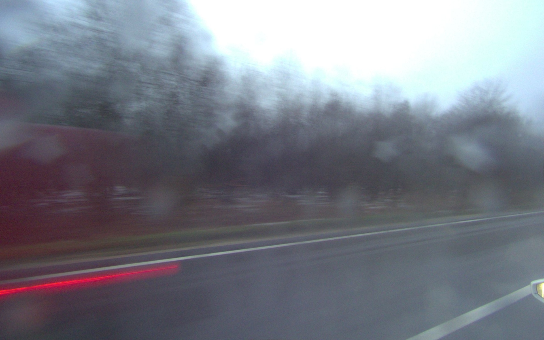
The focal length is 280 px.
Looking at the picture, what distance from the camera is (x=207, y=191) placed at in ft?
7.38

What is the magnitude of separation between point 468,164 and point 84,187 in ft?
108

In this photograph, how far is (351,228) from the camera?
793cm

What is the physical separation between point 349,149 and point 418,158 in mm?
5351

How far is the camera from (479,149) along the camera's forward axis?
26344 millimetres

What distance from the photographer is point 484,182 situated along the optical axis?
88.6 feet

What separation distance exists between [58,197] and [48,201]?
0.05 m

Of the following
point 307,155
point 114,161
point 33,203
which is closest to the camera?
point 33,203

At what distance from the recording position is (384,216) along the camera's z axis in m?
9.66

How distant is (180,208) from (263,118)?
1261 cm

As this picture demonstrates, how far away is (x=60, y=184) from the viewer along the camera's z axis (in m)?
1.76

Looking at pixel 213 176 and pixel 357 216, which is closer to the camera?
pixel 213 176

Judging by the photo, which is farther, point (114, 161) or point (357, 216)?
point (357, 216)

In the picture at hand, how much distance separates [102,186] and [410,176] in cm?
1884

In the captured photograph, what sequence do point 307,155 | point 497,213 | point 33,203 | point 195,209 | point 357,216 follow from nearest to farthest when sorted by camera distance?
point 33,203 → point 195,209 → point 357,216 → point 497,213 → point 307,155

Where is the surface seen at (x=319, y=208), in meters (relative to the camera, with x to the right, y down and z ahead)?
(2.24, 1.70, 13.67)

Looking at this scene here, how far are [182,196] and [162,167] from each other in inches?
10.1

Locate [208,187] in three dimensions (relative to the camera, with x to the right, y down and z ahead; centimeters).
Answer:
(-53, 13, 227)

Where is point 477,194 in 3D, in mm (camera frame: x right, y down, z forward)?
(18302, 1938, 25068)

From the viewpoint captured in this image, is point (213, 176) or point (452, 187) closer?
point (213, 176)

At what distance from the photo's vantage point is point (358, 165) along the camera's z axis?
22582 mm

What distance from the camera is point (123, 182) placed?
6.43ft

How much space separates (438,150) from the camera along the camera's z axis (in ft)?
74.4
